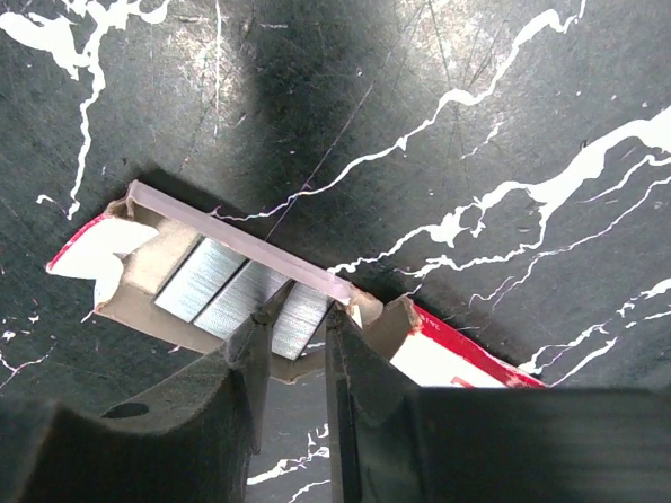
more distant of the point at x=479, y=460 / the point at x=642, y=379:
point at x=642, y=379
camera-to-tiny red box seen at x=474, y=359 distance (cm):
15
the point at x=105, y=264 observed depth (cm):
14
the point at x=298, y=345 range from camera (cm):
16
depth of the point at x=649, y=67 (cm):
12
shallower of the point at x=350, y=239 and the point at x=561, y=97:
point at x=561, y=97
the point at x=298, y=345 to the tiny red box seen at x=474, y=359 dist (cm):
6
